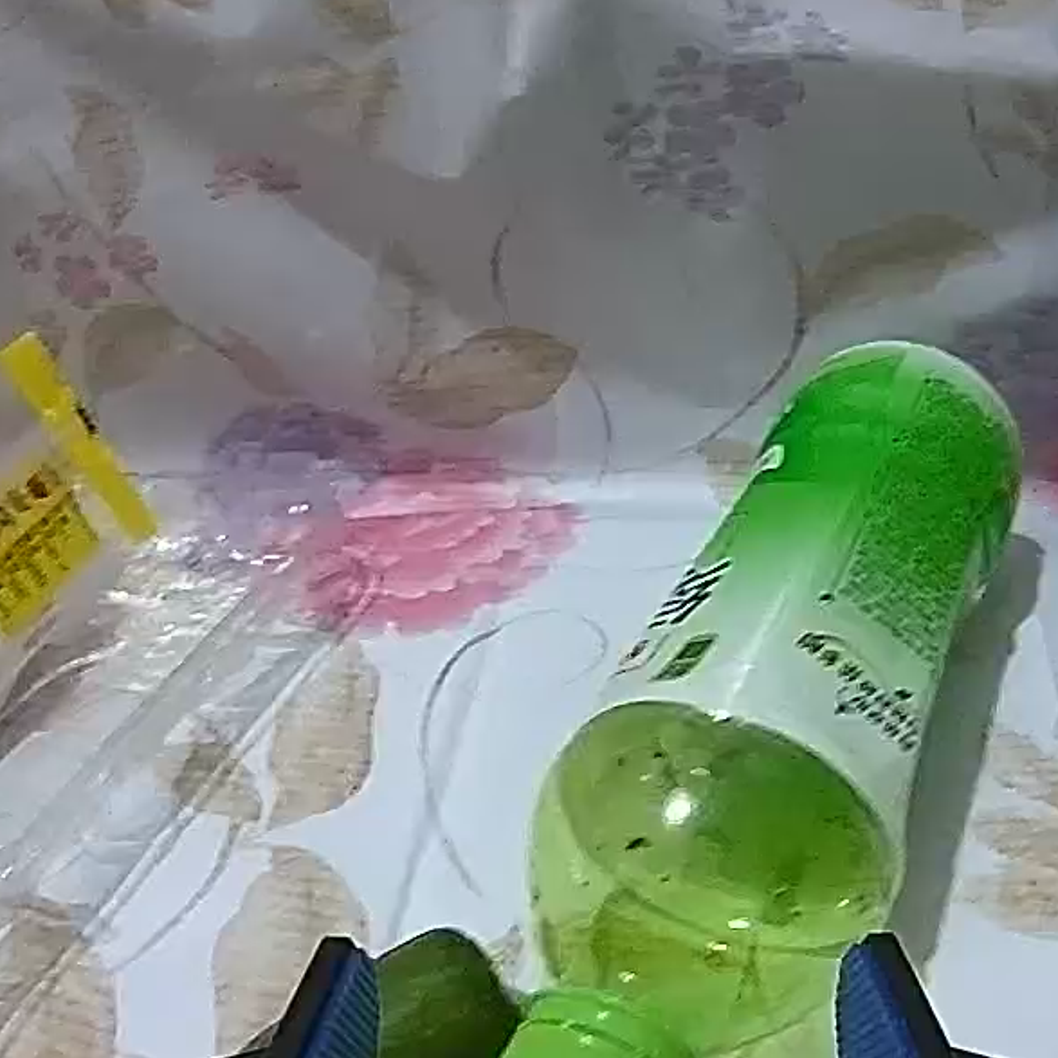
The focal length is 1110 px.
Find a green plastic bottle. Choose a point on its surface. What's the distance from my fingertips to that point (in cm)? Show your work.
Where the fingertips would meet: at (607, 996), depth ≈ 12.9 cm
Green plastic bottle: at (714, 840), depth ≈ 17.2 cm
Forward = object depth − fingertip depth = 17.2 − 12.9 = 4.3 cm
Right of the fingertips ≈ 1.7 cm
Down from the fingertips ≈ -1.3 cm
Total distance = √(forward² + right² + down²) = √(4.3² + 1.7² + (-1.3)²) = 4.8 cm
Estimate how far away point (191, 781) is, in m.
0.255
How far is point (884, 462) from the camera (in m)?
0.236
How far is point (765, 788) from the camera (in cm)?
17.6
